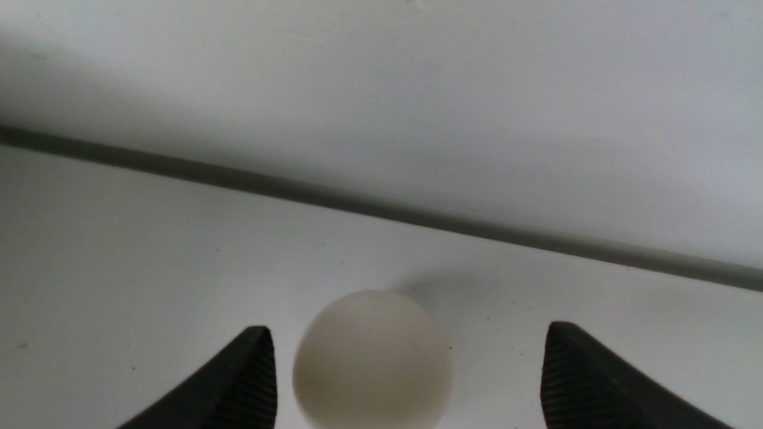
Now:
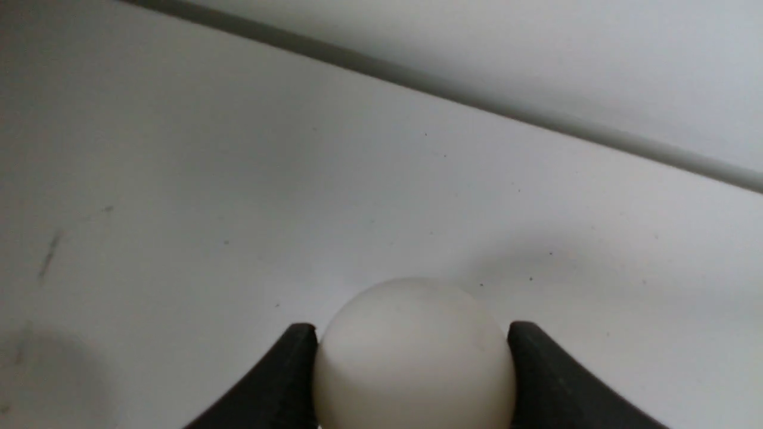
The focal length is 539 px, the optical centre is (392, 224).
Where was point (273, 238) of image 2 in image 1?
[191, 343]
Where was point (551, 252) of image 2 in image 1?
[446, 332]
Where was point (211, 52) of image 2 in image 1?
[132, 183]
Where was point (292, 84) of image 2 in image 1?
[205, 203]
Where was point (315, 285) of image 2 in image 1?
hidden
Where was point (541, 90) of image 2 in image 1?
[427, 186]
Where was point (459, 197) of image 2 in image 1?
[359, 289]
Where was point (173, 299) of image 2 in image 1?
[101, 409]
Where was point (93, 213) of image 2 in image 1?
[31, 336]
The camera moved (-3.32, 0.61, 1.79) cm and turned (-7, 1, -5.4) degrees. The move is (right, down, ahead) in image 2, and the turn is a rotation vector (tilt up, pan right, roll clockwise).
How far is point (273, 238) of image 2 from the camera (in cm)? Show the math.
Same point in image 1: (191, 343)
Lens distortion: small
Without the rotation = (191, 343) rotated by (7, -1, 5.4) degrees = (177, 257)
Shift in x = 177 − 273 = -96 px
Pixels from centre = 177 − 392 = -215 px
Depth = (focal length × move right − pixels from centre × move ahead) / shift = (539 × (-3.32) − (-215) × 1.79) / (-96) = (-1789.48 − (-384.85)) / (-96) = -1404.63 / (-96) = 14.6 cm
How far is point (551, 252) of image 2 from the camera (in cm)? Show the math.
Same point in image 1: (446, 332)
Lens distortion: small
Without the rotation = (446, 332) rotated by (7, -1, 5.4) degrees = (429, 269)
Shift in x = 429 − 551 = -122 px
Pixels from centre = 429 − 392 = 37 px
Depth = (focal length × move right − pixels from centre × move ahead) / shift = (539 × (-3.32) − 37 × 1.79) / (-122) = (-1789.48 − 66.23) / (-122) = -1855.71 / (-122) = 15.2 cm
